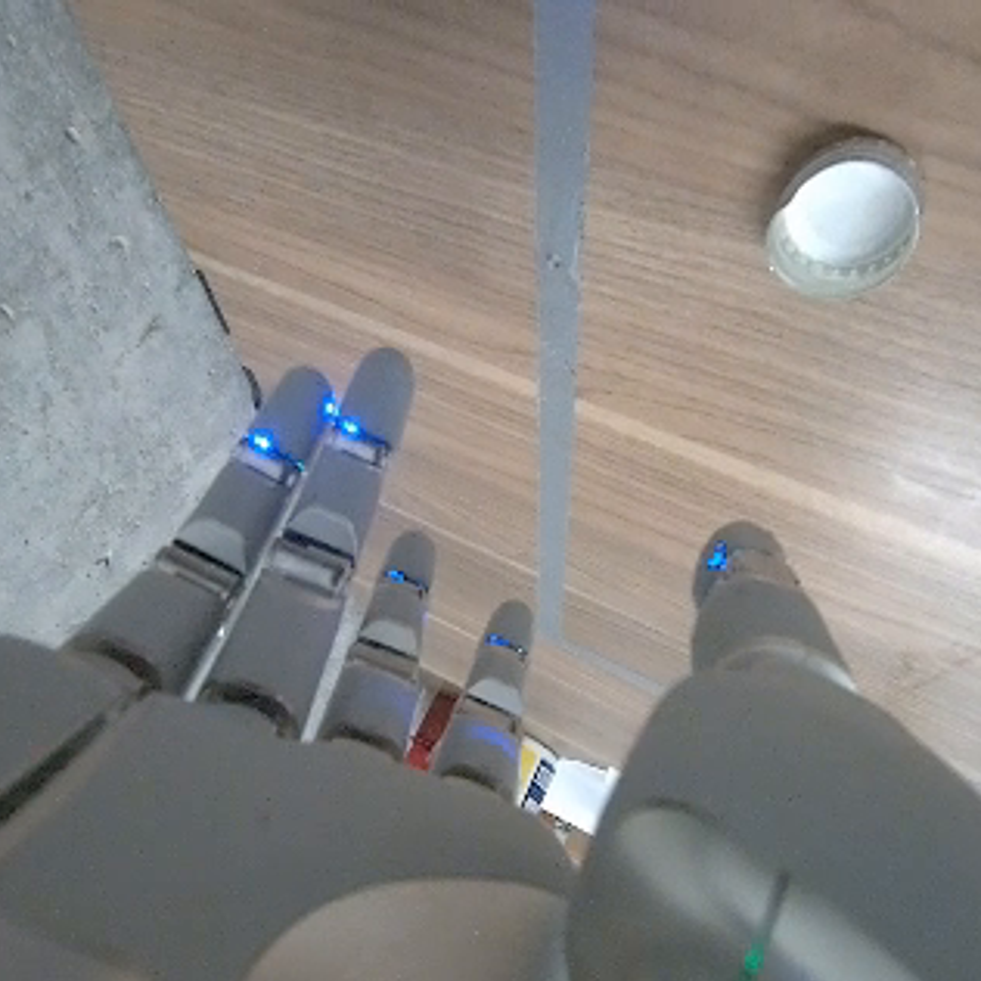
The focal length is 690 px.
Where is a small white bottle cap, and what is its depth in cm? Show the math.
Location: (852, 206)
Edge pixels: (790, 189), (910, 249)
Apparent size = √((910 - 790)² + (249 - 189)²) = 134 px
Physical size ≈ 3.6 cm
Distance from the camera = focal length · physical size / apparent size = 690 · 3.6 / 134 = 18.5 cm
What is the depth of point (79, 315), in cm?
33.9
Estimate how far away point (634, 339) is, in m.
0.272
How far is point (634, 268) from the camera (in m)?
0.247
